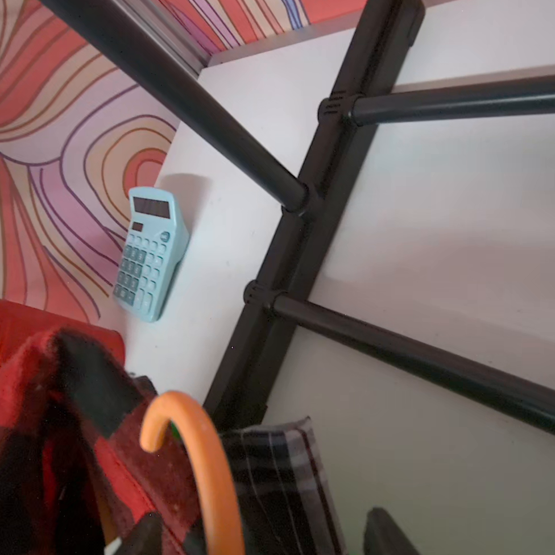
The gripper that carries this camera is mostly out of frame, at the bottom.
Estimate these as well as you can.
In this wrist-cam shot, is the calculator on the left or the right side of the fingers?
left
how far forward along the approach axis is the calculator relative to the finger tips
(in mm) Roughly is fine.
390 millimeters
